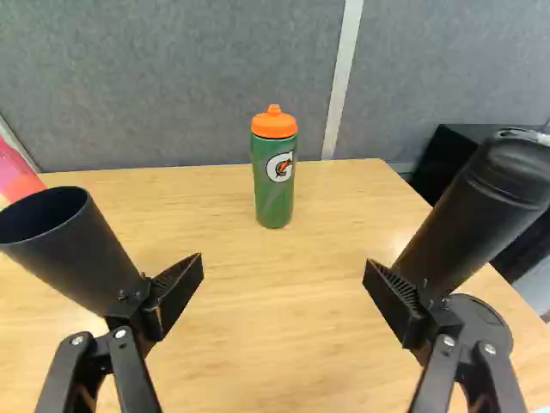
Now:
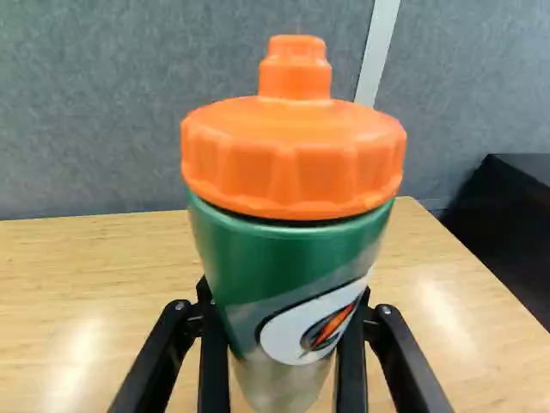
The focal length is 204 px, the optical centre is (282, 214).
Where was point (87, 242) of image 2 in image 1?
[143, 183]
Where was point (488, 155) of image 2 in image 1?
[439, 125]
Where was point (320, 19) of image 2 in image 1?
[307, 23]
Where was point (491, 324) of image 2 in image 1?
[416, 226]
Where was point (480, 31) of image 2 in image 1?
[423, 28]
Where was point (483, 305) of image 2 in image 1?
[413, 216]
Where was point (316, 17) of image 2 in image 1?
[304, 22]
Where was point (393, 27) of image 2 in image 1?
[358, 28]
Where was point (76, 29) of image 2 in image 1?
[143, 29]
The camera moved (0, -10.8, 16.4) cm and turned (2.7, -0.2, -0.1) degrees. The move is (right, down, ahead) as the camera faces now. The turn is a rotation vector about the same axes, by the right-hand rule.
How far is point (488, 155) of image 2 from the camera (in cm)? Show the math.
Same point in image 1: (439, 125)
Lens distortion: too large to triangulate
Estimated depth ≈ 48.0 cm
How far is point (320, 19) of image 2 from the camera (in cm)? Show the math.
Same point in image 1: (307, 23)
Lens distortion: small
Without the rotation = (307, 23) rotated by (-2.7, 0.2, 0.1) degrees = (307, 40)
Shift in y = 40 − 19 = 21 px
Pixels from centre = 40 − 214 = -174 px
Depth = (focal length × move down − pixels from centre × move ahead) / shift = (204 × (-10.8) − (-174) × 16.4) / 21 = (-2203.2 − (-2853.6)) / 21 = 650.4 / 21 = 31.0 cm
